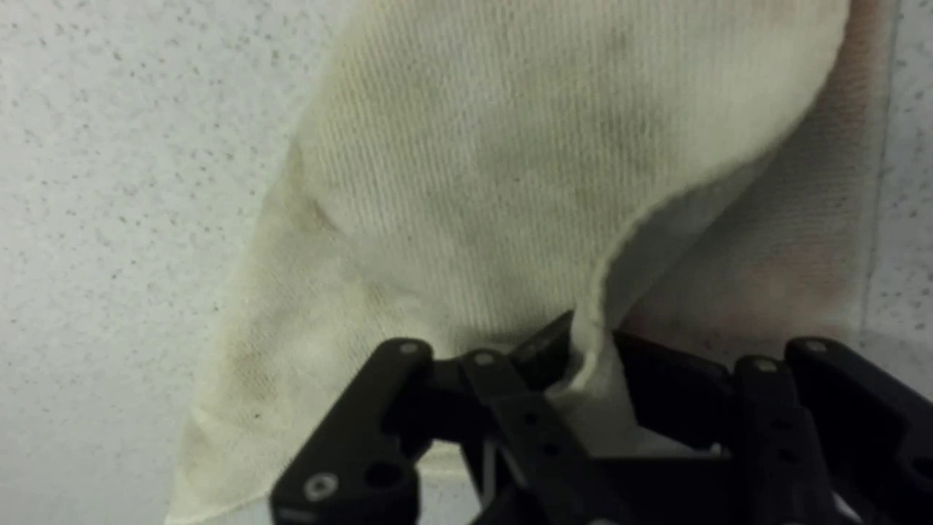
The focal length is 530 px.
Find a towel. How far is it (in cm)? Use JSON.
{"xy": [536, 137], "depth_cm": 14.6}
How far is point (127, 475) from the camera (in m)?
0.278
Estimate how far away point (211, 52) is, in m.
0.160
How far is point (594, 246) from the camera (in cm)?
15.6
